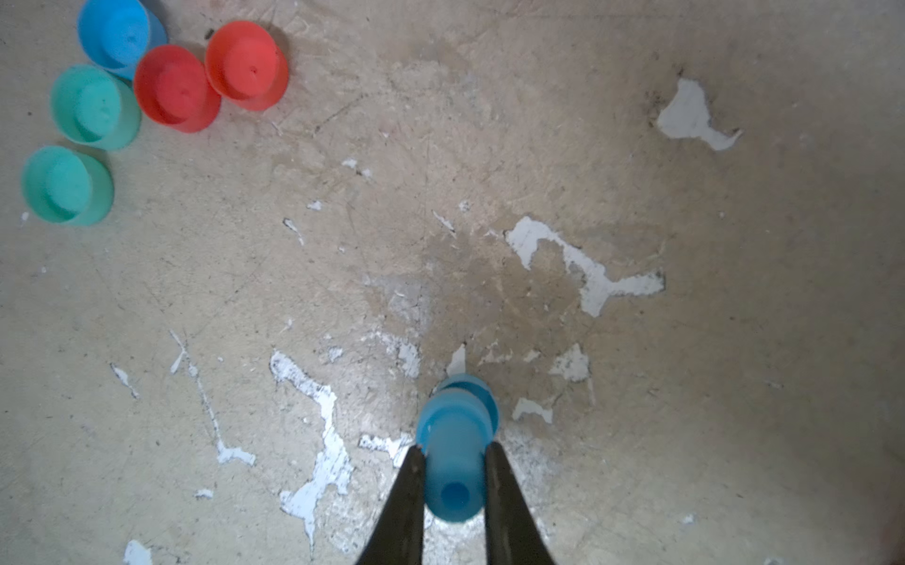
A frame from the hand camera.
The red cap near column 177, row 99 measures 26 millimeters across.
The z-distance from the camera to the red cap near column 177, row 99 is 119 millimeters.
